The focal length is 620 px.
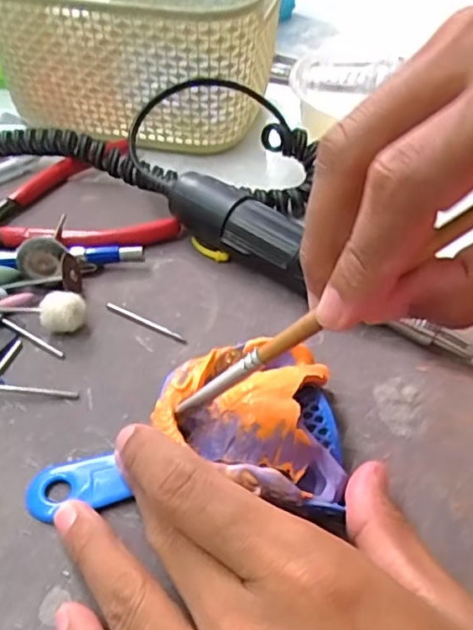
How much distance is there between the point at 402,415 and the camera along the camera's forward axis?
0.24 metres

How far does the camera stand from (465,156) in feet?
0.48

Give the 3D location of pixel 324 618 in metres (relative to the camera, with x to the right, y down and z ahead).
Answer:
(0.019, 0.066, 0.131)

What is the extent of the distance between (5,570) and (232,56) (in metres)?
0.27

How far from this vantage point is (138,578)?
16.5cm

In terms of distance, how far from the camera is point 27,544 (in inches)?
7.79

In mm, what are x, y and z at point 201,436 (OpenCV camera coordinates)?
(-12, 43, 213)

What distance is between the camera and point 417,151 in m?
0.15

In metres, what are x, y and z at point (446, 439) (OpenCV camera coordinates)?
(0.079, 0.047, 0.234)

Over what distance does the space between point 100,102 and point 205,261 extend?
0.413 ft

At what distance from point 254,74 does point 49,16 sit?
0.11m

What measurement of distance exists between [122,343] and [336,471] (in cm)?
10.8

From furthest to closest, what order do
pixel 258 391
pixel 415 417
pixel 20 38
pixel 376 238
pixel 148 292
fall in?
1. pixel 20 38
2. pixel 148 292
3. pixel 415 417
4. pixel 258 391
5. pixel 376 238

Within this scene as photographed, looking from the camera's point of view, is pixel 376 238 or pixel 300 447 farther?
pixel 300 447

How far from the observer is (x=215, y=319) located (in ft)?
0.92

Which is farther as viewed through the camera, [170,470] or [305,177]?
[305,177]

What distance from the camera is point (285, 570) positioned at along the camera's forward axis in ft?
0.45

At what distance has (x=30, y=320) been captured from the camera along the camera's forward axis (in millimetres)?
271

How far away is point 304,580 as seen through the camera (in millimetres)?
134

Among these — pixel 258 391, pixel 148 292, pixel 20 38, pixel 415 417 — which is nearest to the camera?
pixel 258 391

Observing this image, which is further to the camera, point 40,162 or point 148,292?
point 40,162

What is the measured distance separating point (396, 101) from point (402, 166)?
26 mm
